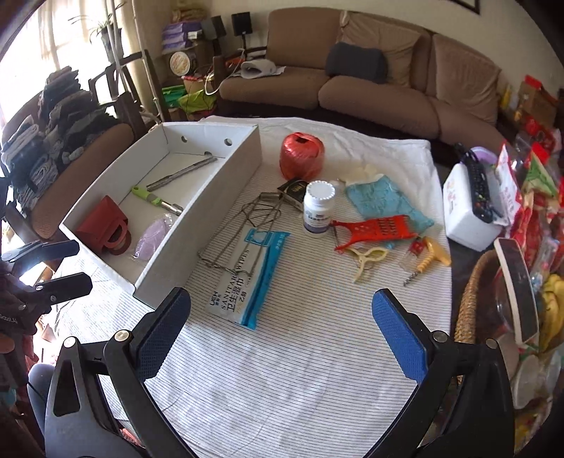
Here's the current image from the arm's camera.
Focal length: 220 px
The estimated depth of the yellow peeler seen at [362, 258] from the camera is 33.7 cm.
The estimated depth of the white bottle seen at [317, 208] from the camera is 32.2 cm.
The estimated depth of the white cardboard box seen at [208, 208] from the camera is 34.6 cm.
The estimated depth of the blue cloth seen at [384, 201] from the camera is 41.5 cm.
The estimated depth of the wipes pack seen at [247, 278] from the camera is 30.9 cm.
The estimated depth of the red grater seen at [381, 229] from the camera is 34.9 cm.
distance from the corkscrew seen at [427, 257] to the wipes pack seen at [247, 278] is roughly 31.6 cm
